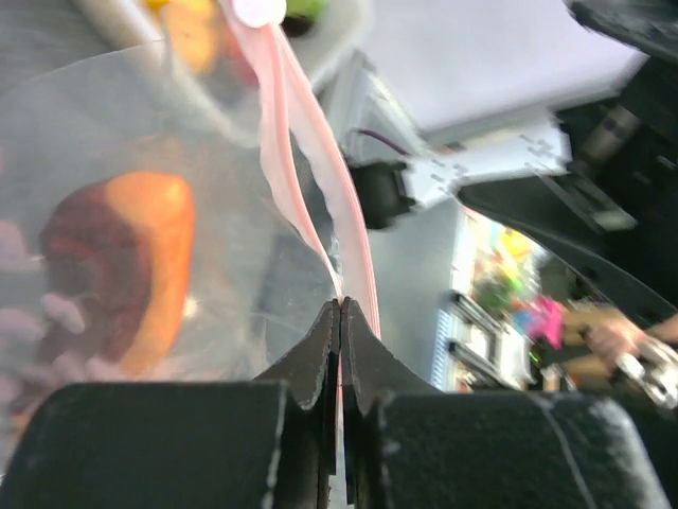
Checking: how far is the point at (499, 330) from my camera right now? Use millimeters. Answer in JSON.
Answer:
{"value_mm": 1057}
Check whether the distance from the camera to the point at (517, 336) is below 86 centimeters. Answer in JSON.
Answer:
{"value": false}
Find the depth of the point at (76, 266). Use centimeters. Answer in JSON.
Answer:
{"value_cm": 30.0}
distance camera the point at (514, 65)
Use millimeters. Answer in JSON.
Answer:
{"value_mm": 707}
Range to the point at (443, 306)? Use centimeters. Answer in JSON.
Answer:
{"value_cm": 90.7}
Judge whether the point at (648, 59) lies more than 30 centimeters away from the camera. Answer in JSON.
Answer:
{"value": false}
